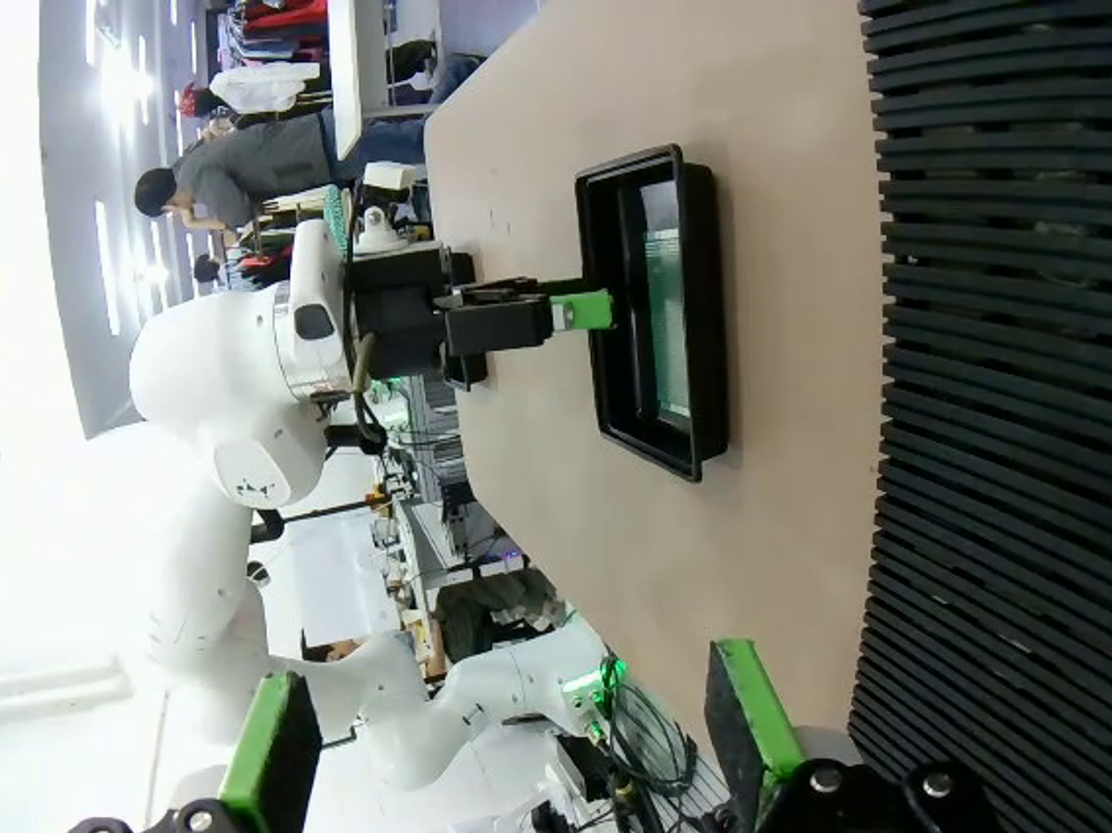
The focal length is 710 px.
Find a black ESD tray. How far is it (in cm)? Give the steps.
Position in the image: (644, 204)
Opposite edges: (642, 151), (669, 470)
Apparent span = √((669 - 642)² + (470 - 151)²) = 320 px
Real span ≈ 19.3 cm
Depth = focal length · real span / apparent span = 710 · 19.3 / 320 = 42.8 cm
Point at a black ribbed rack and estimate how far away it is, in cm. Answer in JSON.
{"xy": [1014, 661], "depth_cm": 21.4}
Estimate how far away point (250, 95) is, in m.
3.474
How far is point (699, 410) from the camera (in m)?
0.390
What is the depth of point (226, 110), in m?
3.693
